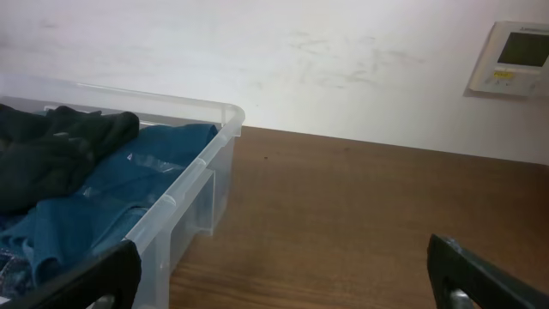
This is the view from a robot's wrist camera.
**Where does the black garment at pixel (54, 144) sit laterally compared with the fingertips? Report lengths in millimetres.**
left by 196 mm

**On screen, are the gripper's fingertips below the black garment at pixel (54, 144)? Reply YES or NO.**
YES

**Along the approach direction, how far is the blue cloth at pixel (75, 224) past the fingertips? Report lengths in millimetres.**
91 mm

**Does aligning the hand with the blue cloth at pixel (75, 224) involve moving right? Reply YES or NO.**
NO

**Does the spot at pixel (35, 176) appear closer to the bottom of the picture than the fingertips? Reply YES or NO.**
NO

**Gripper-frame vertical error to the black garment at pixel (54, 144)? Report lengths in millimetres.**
down by 24 mm

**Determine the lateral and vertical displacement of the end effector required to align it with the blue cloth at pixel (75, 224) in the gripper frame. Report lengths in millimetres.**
left by 147 mm, down by 62 mm

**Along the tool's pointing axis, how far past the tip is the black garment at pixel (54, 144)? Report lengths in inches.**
6.1 in

